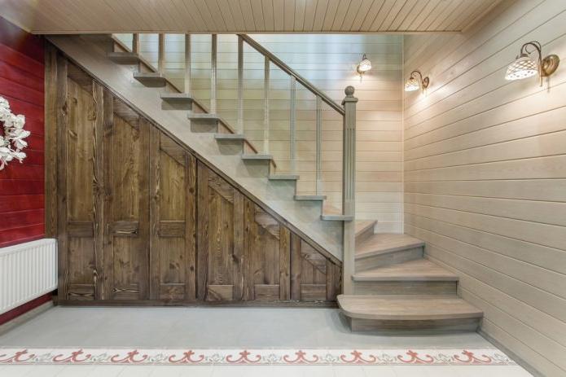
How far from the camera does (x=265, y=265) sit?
2.57 meters

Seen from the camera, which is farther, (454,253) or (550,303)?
(454,253)

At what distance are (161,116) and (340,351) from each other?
2.53m

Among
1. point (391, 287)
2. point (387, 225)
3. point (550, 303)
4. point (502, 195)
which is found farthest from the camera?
point (387, 225)

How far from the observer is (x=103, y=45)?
8.34 feet

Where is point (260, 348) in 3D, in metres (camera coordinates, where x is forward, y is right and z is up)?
(1.95, -0.17, -1.18)

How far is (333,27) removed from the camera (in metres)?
2.25

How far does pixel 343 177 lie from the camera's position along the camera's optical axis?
8.20 feet

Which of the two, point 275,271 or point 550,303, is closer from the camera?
point 550,303

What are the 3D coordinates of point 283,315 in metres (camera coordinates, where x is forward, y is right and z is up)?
(2.41, 0.00, -1.16)

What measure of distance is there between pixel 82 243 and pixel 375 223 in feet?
10.5

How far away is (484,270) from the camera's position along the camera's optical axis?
209 centimetres

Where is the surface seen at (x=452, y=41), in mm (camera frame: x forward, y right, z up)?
(2486, 1593, 1386)

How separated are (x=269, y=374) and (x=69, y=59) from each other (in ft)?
10.6

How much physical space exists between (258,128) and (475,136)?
2.30 meters

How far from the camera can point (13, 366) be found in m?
1.78

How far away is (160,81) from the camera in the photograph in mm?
2551

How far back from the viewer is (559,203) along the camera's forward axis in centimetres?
154

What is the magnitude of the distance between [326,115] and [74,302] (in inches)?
135

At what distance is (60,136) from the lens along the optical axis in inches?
101

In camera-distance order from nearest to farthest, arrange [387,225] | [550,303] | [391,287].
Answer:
[550,303]
[391,287]
[387,225]

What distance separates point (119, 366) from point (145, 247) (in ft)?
3.37

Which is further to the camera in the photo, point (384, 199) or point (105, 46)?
point (384, 199)
